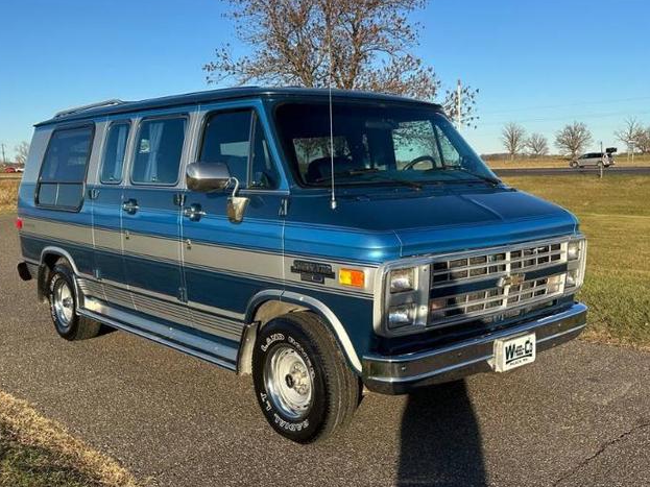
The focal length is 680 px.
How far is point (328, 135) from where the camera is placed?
4.73 meters

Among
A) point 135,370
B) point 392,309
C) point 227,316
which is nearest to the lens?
point 392,309

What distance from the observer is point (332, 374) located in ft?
12.9

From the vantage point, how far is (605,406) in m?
4.84

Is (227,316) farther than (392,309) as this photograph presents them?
Yes

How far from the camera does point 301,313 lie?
4.21 metres

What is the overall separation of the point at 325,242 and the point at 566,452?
1.94 meters

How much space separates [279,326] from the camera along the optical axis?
418 centimetres

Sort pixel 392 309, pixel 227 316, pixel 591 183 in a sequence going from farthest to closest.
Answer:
pixel 591 183
pixel 227 316
pixel 392 309

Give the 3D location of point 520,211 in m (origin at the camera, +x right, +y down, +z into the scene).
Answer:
(1.30, -0.21, 4.55)

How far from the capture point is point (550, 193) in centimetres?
2792

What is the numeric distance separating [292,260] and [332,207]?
0.42 metres

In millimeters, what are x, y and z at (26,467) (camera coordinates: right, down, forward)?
(-1728, 1299, 3868)

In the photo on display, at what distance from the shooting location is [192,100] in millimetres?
5106

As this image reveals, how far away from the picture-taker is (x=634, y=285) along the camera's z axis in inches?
353

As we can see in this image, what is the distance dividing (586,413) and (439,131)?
2387 millimetres

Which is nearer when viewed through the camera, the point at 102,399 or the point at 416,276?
the point at 416,276

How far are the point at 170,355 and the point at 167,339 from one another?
1.04 metres

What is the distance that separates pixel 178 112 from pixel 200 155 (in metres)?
0.51

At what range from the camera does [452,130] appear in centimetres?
561

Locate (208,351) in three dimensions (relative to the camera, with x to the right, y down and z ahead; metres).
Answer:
(-0.84, 0.78, 4.86)

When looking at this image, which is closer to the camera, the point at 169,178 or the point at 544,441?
the point at 544,441

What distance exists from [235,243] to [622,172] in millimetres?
38595
